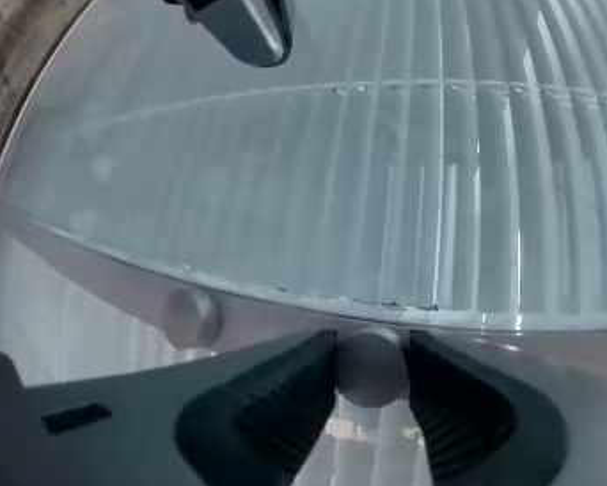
(1) nearer the camera? the spot at (441,100) or the small round knob at (371,355)
Solution: the small round knob at (371,355)
(2) Depth of the spot at (167,135) from the viewer?
Solution: 24.8 cm
(3) Need depth of the spot at (465,194) from the camera.
Solution: 13.4 cm
(4) Which is nearer in depth, the spot at (391,437) or the spot at (547,210)?
Solution: the spot at (547,210)
(5) Compute the norm of the vector from the spot at (547,210) to the small round knob at (371,355).
Solution: 12.7 cm
(6) What depth does the camera see the spot at (448,286) at?
Solution: 13.2 cm
